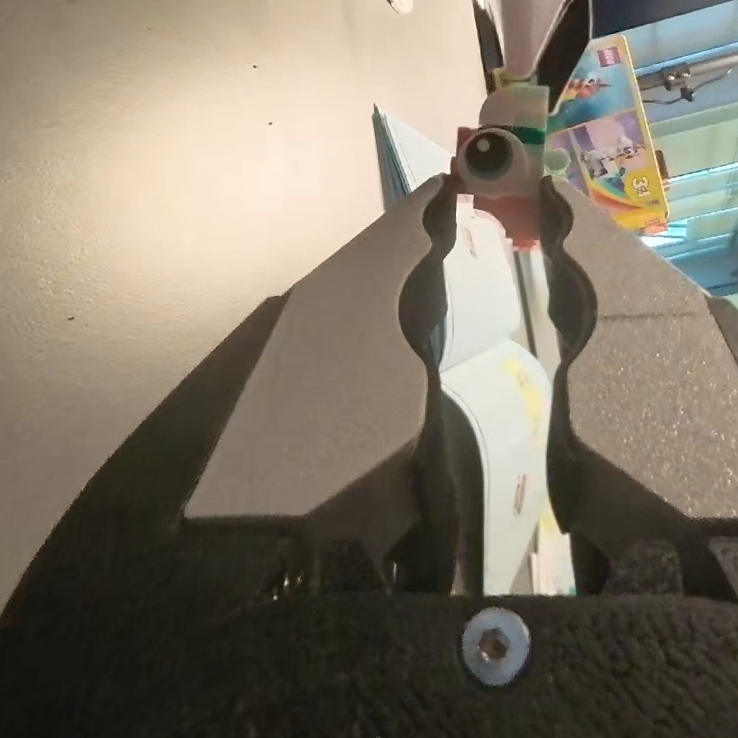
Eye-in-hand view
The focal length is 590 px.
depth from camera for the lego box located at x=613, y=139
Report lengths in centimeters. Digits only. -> 50.4
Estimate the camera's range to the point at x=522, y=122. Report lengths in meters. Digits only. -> 0.125
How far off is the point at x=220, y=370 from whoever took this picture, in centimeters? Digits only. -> 9.1
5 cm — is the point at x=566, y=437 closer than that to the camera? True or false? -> false
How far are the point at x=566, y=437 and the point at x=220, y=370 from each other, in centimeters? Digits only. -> 4.8
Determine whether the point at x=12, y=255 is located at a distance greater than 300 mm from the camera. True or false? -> false
